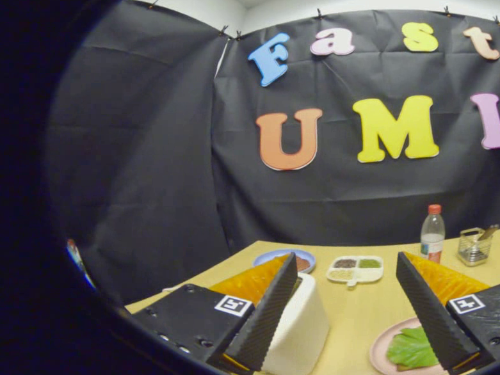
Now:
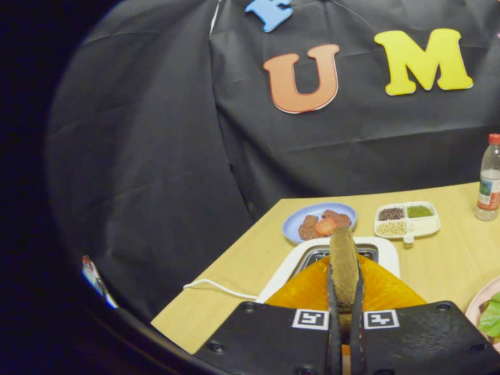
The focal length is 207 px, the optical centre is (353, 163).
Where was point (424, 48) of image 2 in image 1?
[396, 117]
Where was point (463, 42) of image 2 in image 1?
[434, 109]
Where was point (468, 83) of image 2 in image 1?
[434, 151]
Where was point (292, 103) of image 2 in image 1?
[276, 160]
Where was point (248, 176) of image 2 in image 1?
[230, 216]
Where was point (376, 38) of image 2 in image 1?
[354, 106]
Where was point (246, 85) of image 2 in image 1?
[239, 136]
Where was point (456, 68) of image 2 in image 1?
[424, 137]
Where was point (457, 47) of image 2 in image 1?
[427, 115]
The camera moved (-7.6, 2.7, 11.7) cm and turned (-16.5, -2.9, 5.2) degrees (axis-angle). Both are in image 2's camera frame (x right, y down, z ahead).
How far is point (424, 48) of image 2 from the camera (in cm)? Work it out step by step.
Match in image 1: (396, 117)
Lens distortion: too large to triangulate
Depth ~ 65.7 cm
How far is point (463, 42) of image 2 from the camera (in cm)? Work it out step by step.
Match in image 1: (434, 109)
Lens distortion: too large to triangulate
Depth ~ 61.9 cm
